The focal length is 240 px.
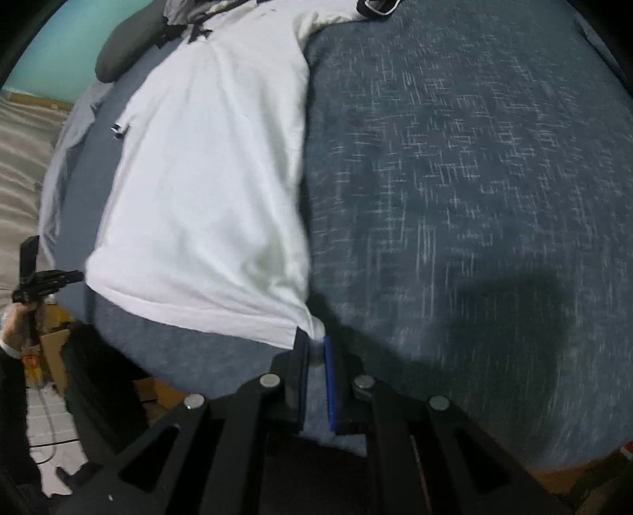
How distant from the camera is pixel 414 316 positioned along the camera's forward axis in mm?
123

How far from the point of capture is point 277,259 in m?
0.16

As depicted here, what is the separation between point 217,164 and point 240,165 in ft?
0.11

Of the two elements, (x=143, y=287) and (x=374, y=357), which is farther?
(x=143, y=287)

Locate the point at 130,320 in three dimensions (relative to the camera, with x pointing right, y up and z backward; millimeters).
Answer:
(-251, -66, -257)

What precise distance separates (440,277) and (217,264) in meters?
0.15

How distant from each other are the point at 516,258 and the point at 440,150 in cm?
8.2

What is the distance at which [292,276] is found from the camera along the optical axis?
154 millimetres

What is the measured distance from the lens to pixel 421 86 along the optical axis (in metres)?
0.14

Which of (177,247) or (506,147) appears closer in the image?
(506,147)

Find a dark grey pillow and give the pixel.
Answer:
(127, 44)

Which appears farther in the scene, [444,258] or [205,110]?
[205,110]

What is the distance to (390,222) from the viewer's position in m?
0.14

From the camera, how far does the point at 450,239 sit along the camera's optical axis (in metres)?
0.12

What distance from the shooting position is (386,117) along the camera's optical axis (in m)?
0.15

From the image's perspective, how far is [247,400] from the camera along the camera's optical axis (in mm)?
65

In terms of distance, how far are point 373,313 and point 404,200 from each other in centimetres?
6.9

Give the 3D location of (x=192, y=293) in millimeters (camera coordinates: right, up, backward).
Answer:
(-103, -18, -185)
